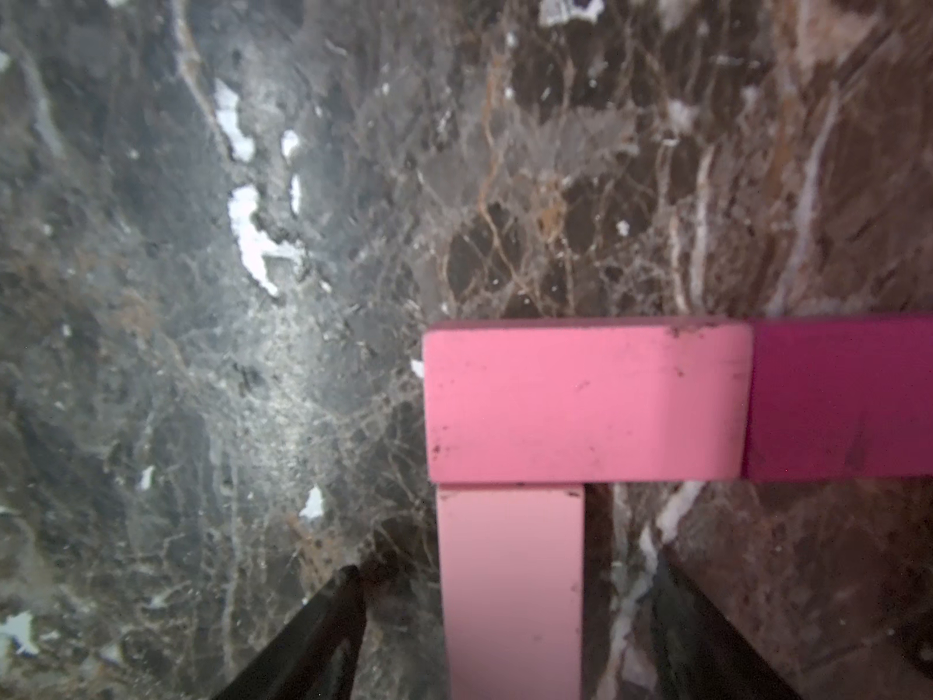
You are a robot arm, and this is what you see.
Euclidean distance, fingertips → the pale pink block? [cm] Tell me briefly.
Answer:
Approximately 1.3 centimeters.
